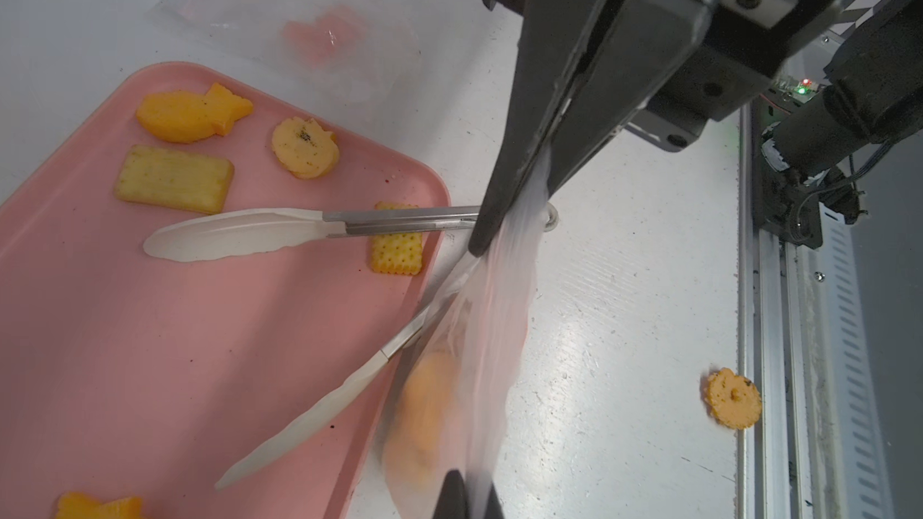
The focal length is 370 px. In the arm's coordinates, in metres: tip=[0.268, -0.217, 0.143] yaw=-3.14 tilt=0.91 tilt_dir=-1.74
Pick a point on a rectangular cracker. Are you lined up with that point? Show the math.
Rectangular cracker: pixel (174, 180)
Spot straight below the gripper: (402, 463)
Gap right in the image: about -0.149 m
Gap up in the image: about 0.148 m
Image right, in the arm's axes = (cos(yaw), sin(yaw)) = (cos(-3.14), sin(-3.14)) = (-1.000, -0.002)
Image up, in the arm's axes = (-sin(yaw), cos(yaw)) = (0.002, -1.000)
Move = gap right * image right + gap up * image up = -0.149 * (-1.000, -0.002) + 0.148 * (0.002, -1.000) = (0.149, -0.148) m
Goal = tip + move = (0.268, -0.217) + (0.149, -0.148) = (0.417, -0.365) m
Distance to move = sqrt(0.149^2 + (-0.148)^2) = 0.210 m
Lined up (within 0.02 m)? 0.210 >= 0.02, so no
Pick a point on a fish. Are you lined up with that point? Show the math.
Fish: pixel (191, 112)
Spot straight below the gripper: (402, 463)
Gap right in the image: about -0.148 m
Gap up in the image: about 0.194 m
Image right, in the arm's axes = (cos(yaw), sin(yaw)) = (cos(-3.14), sin(-3.14)) = (-1.000, -0.002)
Image up, in the arm's axes = (-sin(yaw), cos(yaw)) = (0.002, -1.000)
Move = gap right * image right + gap up * image up = -0.148 * (-1.000, -0.002) + 0.194 * (0.002, -1.000) = (0.148, -0.194) m
Goal = tip + move = (0.268, -0.217) + (0.148, -0.194) = (0.416, -0.411) m
Distance to move = sqrt(0.148^2 + (-0.194)^2) = 0.244 m
Lined up (within 0.02 m)? 0.244 >= 0.02, so no
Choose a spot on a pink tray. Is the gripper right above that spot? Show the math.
Pink tray: pixel (116, 344)
Spot straight below the gripper: (402, 463)
Gap right in the image: about -0.156 m
Gap up in the image: about 0.055 m
Image right, in the arm's axes = (cos(yaw), sin(yaw)) = (cos(-3.14), sin(-3.14)) = (-1.000, -0.002)
Image up, in the arm's axes = (-sin(yaw), cos(yaw)) = (0.002, -1.000)
Move = gap right * image right + gap up * image up = -0.156 * (-1.000, -0.002) + 0.055 * (0.002, -1.000) = (0.156, -0.055) m
Goal = tip + move = (0.268, -0.217) + (0.156, -0.055) = (0.424, -0.272) m
Distance to move = sqrt(0.156^2 + (-0.055)^2) = 0.165 m
Lined up (within 0.02 m)? 0.165 >= 0.02, so no
